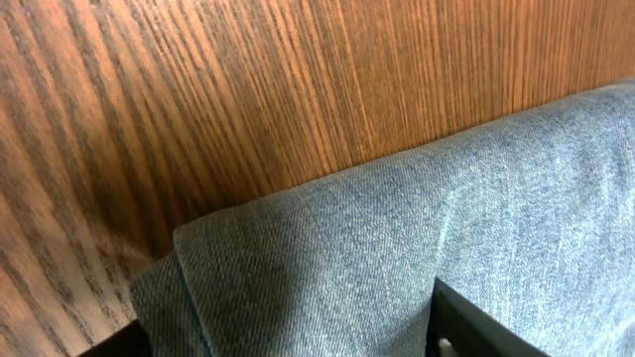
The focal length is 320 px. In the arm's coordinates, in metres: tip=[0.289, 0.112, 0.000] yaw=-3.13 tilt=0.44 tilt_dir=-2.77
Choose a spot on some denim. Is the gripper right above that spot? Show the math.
Denim: at (492, 209)
Spot straight below the gripper: (315, 293)
Gap right in the picture ≈ 0.058 m
Gap up in the picture ≈ 0.020 m
Picture right, in the arm's axes = (cos(yaw), sin(yaw)) = (cos(-3.13), sin(-3.13)) = (-1.000, -0.012)
Picture up, in the arm's axes = (-sin(yaw), cos(yaw)) = (0.012, -1.000)
Move = gap right * picture right + gap up * picture up = 0.058 * (-1.000, -0.012) + 0.020 * (0.012, -1.000) = (-0.058, -0.021) m
Target = tip + move = (0.289, 0.112) + (-0.058, -0.021) = (0.231, 0.091) m
Length of the move = sqrt((-0.058)^2 + (-0.021)^2) = 0.062 m
Lined up (within 0.02 m)? 0.062 >= 0.02, so no
